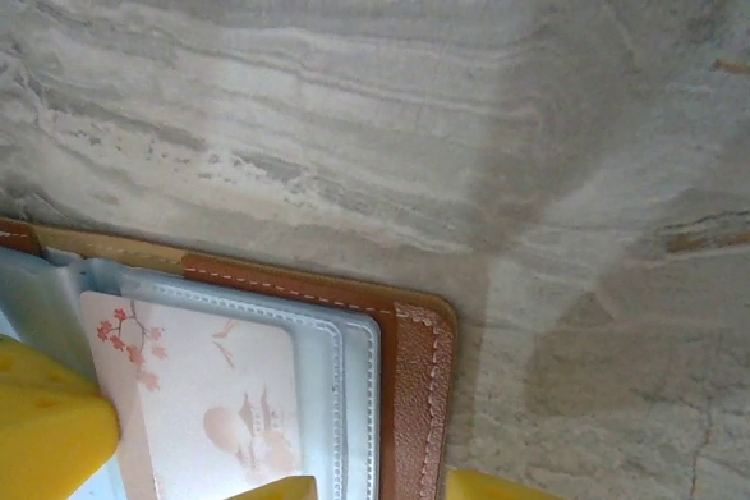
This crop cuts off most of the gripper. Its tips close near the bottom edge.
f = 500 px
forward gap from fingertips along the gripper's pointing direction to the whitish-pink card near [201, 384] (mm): 23
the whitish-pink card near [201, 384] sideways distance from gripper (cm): 4.0 left
